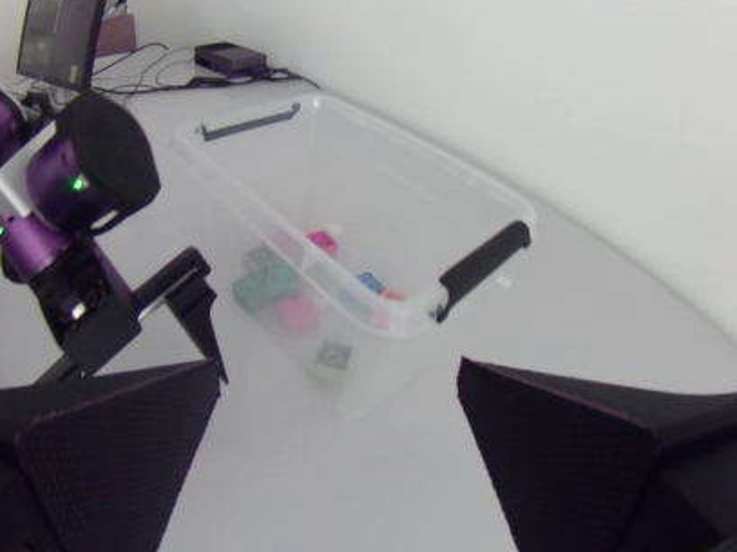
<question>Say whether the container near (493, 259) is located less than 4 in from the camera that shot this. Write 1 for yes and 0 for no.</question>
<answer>0</answer>
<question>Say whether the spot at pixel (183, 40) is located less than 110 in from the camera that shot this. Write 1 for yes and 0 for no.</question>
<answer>1</answer>
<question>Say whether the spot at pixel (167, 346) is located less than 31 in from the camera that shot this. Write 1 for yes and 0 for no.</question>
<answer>1</answer>
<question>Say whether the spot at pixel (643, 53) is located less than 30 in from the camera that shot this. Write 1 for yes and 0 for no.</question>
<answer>1</answer>
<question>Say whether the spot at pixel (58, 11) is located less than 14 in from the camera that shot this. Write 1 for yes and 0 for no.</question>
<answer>0</answer>
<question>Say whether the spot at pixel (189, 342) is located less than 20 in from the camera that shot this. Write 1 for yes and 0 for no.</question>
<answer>1</answer>
